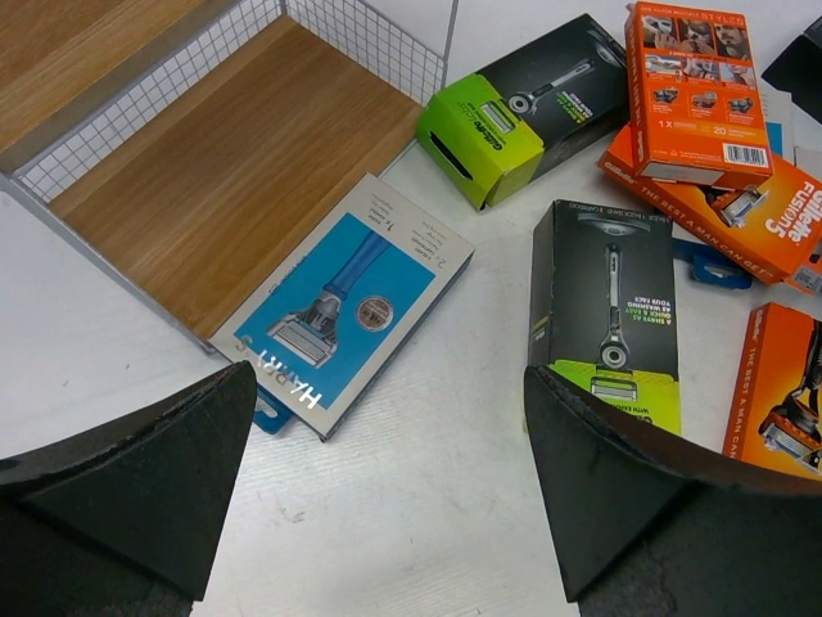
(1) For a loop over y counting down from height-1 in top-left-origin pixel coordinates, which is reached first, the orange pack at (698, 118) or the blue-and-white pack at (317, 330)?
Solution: The blue-and-white pack.
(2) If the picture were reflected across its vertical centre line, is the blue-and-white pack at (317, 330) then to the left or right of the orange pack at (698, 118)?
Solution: Right.
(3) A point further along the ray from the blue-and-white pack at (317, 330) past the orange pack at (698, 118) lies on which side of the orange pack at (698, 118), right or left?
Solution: Right.
